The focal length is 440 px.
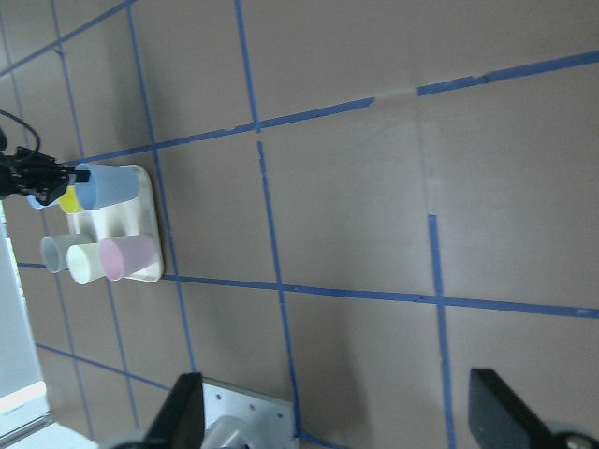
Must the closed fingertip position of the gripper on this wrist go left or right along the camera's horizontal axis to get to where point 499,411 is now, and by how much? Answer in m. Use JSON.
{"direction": "right", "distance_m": 0.044}

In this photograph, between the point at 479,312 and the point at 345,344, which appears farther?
the point at 345,344

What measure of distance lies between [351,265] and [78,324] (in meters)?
0.81

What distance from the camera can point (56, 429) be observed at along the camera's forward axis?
49.63 inches

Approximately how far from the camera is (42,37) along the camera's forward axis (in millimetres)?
898

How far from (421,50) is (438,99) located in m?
0.06

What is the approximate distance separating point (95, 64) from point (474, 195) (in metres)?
0.71

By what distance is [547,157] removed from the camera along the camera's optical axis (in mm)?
417

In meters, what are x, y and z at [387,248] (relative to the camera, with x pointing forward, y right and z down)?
(0.535, 0.106, 0.029)

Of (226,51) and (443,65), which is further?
(226,51)

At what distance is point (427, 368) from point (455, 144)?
0.894 feet

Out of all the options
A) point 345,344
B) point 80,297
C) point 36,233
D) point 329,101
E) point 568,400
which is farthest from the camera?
point 36,233

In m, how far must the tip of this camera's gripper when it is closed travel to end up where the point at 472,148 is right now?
0.37

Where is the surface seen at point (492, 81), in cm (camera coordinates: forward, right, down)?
(43.2, 19.0, -14.2)

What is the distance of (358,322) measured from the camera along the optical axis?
22.88 inches

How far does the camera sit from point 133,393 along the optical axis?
970mm

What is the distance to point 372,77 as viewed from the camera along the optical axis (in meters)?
0.50

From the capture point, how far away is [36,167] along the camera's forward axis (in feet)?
2.17

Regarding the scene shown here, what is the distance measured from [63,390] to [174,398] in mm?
1299

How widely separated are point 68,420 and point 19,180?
882 millimetres

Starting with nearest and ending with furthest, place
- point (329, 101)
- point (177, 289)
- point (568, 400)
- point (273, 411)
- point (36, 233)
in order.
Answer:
point (568, 400) < point (329, 101) < point (273, 411) < point (177, 289) < point (36, 233)

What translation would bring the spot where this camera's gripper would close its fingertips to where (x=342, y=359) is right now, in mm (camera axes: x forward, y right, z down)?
(451, 45, 132)

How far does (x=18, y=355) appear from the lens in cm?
132.2

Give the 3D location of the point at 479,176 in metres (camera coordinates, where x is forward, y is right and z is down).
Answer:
(0.457, 0.187, -0.051)

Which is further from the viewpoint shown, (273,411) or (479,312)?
(273,411)

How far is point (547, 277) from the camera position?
0.44 meters

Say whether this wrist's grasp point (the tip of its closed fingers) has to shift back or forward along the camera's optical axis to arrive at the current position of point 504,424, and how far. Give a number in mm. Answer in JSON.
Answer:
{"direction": "back", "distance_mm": 42}
